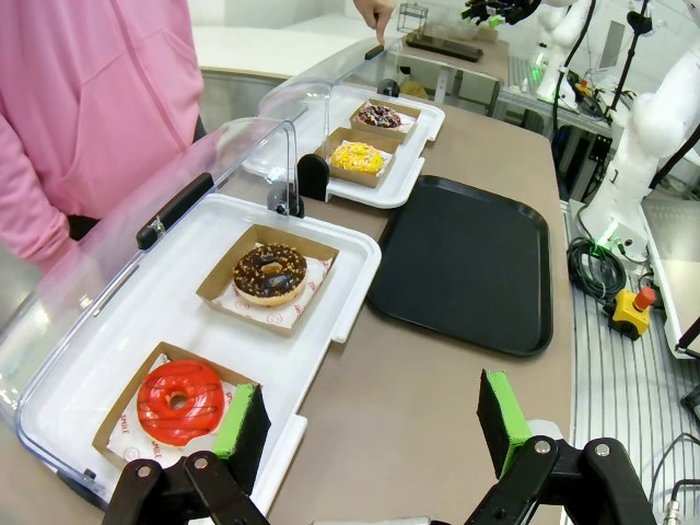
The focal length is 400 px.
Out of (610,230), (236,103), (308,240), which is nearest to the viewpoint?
(308,240)

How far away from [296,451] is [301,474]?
0.03m

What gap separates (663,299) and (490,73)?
1.18m

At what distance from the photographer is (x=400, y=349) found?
0.46m

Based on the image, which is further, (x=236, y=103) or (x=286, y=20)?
(x=286, y=20)

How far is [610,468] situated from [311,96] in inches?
21.92

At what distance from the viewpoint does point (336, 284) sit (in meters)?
0.52

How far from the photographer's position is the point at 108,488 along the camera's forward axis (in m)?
0.29

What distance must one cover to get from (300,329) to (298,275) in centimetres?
6.8

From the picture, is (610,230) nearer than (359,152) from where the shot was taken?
No

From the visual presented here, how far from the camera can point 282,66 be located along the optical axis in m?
1.14

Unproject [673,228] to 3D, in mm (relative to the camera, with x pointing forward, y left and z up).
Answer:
(836, -899, 112)

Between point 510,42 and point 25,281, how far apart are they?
3.18 meters

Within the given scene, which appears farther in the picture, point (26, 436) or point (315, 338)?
point (315, 338)

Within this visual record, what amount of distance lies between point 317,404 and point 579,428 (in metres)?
0.45

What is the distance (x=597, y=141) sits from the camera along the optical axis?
1682 mm

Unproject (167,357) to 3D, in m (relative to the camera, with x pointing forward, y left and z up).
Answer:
(0.398, 0.200, -0.098)

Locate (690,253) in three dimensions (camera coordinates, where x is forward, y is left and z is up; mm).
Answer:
(768, -901, 40)

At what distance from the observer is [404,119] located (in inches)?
34.55

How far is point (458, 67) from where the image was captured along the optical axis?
1457 millimetres

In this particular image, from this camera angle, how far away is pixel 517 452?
0.308 ft

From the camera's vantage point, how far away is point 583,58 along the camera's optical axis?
7.122 feet

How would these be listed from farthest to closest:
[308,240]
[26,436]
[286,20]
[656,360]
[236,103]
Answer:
[286,20] > [236,103] > [656,360] > [308,240] > [26,436]
